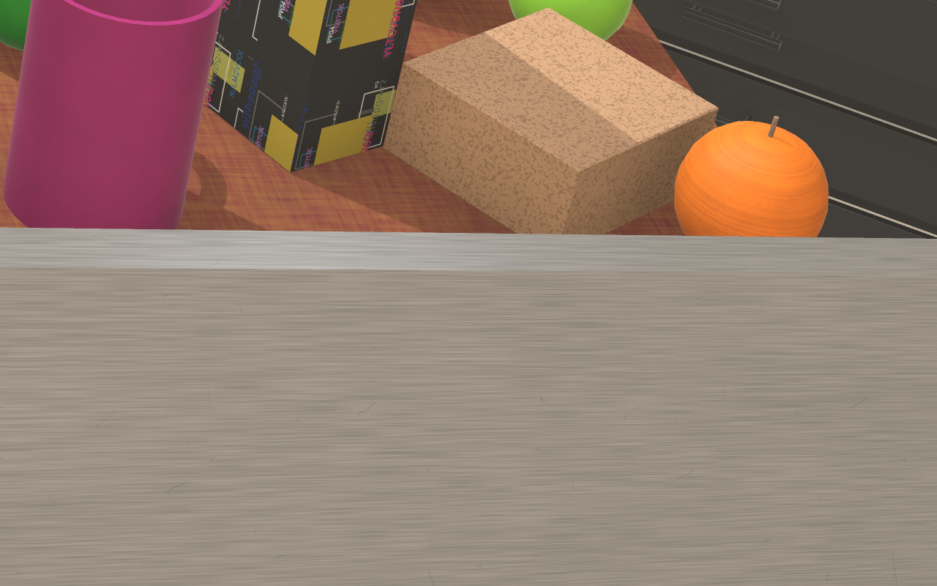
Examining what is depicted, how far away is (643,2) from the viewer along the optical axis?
2968 mm

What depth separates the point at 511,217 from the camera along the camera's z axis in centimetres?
130.3

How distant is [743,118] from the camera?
117.88 inches

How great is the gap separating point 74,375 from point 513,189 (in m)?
0.501

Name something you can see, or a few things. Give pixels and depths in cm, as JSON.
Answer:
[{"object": "box", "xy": [546, 127], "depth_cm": 129.4}]

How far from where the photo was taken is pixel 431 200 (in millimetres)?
1314

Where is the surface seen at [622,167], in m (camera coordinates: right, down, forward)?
(0.071, -0.058, 1.300)

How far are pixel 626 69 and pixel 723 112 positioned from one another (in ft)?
5.426

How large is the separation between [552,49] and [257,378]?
0.546 meters

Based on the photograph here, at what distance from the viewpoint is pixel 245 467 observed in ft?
2.825

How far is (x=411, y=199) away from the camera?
4.299 feet

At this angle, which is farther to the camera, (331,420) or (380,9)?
(380,9)

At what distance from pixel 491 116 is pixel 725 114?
173.1 cm

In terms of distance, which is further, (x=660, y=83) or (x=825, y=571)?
(x=660, y=83)

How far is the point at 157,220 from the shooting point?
122.4 centimetres

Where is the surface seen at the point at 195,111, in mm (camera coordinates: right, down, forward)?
(-117, -78, 1209)

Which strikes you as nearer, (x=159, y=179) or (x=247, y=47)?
(x=159, y=179)

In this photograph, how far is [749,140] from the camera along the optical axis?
50.85 inches
